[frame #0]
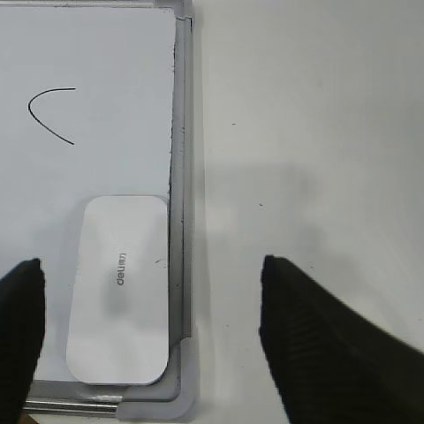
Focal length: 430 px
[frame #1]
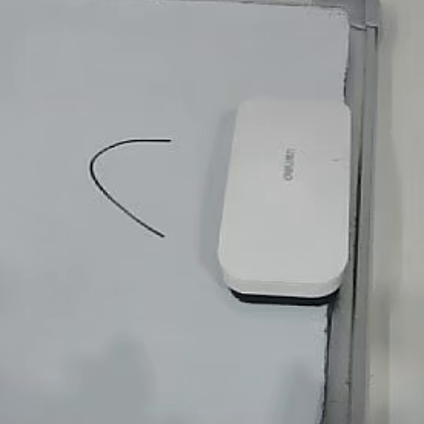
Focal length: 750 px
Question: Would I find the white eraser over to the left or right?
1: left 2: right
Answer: 2

